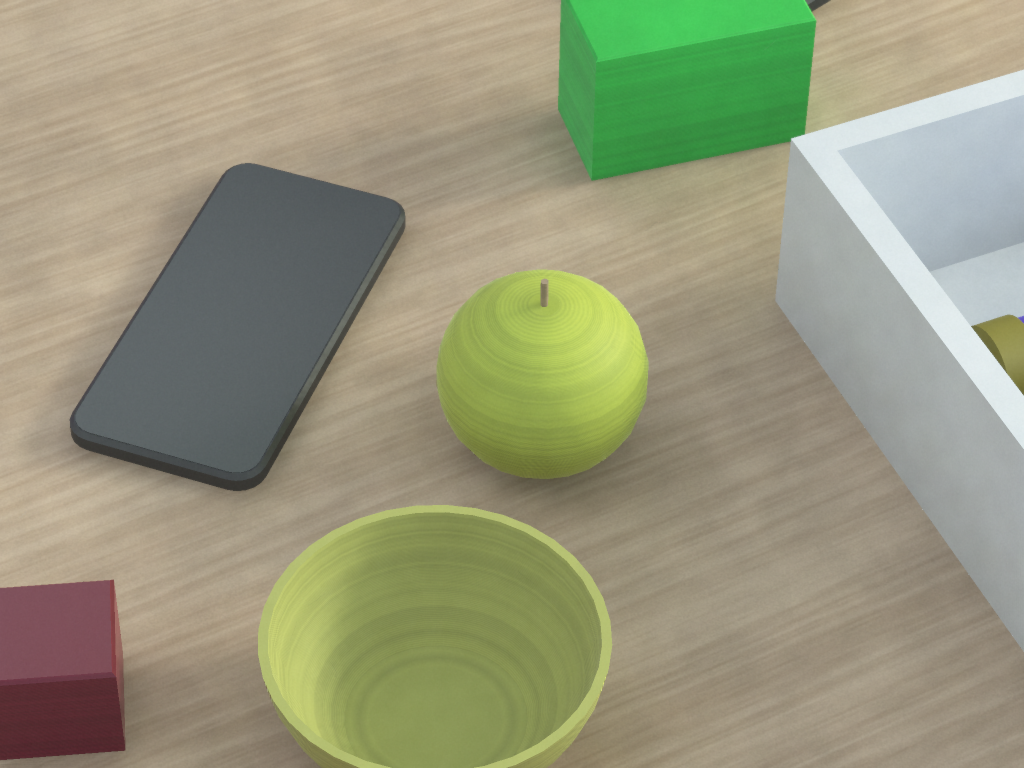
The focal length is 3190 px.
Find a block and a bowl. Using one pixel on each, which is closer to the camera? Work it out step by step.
Block: pixel (681, 79), depth ~ 112.1 cm
Bowl: pixel (435, 643), depth ~ 99.0 cm
Comparison: 99.0 < 112.1
Closer: bowl
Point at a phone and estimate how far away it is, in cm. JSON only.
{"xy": [239, 327], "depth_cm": 108.0}
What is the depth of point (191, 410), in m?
1.053
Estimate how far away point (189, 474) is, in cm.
104.0
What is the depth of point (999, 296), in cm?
110.2
